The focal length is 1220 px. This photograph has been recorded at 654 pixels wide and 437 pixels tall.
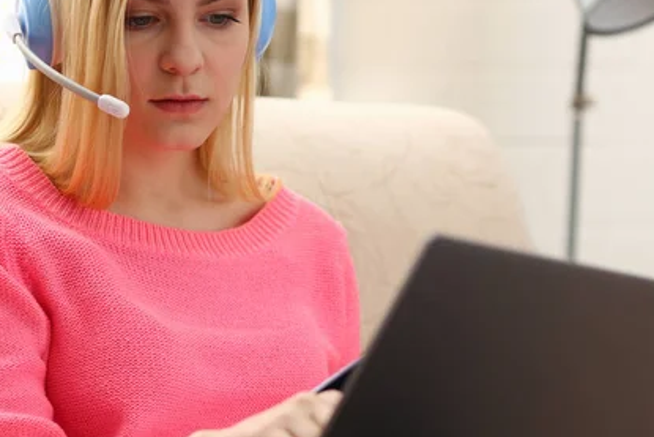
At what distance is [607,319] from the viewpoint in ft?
1.97

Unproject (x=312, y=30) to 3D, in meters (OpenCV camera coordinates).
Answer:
(-0.03, -0.38, 2.45)

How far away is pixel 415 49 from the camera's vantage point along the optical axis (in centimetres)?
266

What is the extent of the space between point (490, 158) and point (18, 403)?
76 centimetres

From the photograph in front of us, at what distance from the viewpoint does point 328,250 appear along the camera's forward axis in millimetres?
1151

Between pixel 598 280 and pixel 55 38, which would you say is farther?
pixel 55 38

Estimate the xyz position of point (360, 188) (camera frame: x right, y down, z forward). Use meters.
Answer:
(0.04, -0.03, 1.34)

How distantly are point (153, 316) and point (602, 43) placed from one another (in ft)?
6.12

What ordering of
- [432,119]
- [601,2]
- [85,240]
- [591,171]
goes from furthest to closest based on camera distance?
[591,171] → [601,2] → [432,119] → [85,240]

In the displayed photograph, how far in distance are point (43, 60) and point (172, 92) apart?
0.34 ft

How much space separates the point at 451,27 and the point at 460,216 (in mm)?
1352

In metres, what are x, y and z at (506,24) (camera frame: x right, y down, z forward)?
(0.39, -0.42, 2.64)

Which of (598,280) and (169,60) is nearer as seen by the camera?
(598,280)

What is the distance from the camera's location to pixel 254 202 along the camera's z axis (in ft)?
3.71

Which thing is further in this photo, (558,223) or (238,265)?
(558,223)

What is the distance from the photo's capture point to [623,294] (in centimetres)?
60

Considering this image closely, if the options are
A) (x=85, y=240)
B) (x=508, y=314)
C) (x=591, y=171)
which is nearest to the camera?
(x=508, y=314)

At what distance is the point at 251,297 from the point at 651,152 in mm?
1759

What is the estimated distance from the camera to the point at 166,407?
0.91 meters

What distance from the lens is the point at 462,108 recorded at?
2.66 meters

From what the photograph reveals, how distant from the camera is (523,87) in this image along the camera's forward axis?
2650mm

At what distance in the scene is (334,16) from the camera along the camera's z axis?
2.67 meters

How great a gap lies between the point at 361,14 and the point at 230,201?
63.7 inches
